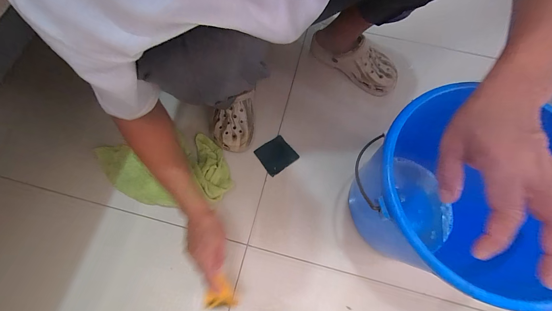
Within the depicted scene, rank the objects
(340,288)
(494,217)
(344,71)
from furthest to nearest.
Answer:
(344,71) → (340,288) → (494,217)

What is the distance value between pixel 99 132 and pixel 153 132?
565 mm

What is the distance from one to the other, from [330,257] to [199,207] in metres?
0.28

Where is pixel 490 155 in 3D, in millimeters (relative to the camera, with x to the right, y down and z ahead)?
(159, 0, 185)

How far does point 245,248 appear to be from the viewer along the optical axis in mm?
502

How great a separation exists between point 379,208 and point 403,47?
1.485ft

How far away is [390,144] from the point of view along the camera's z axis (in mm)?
302

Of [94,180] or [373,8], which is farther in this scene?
[94,180]

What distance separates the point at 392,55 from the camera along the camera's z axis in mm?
591

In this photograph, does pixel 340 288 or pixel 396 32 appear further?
pixel 396 32

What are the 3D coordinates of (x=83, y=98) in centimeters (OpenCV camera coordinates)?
(-57.6, -17.0, 74.7)

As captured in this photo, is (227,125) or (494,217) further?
(227,125)

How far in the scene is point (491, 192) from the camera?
0.602 feet

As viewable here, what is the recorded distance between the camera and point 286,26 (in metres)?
0.32

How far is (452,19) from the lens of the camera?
50.3 cm

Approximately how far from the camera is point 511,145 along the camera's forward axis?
0.603ft

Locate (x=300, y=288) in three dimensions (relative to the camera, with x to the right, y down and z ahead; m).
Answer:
(0.046, 0.256, 0.481)

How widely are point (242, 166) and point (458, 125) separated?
0.45m

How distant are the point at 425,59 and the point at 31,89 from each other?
0.94 metres

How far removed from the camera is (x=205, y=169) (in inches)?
20.32

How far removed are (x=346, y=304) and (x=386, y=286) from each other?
0.09 meters

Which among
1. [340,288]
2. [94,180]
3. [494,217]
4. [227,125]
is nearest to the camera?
[494,217]

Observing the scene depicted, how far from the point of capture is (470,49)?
0.49 metres
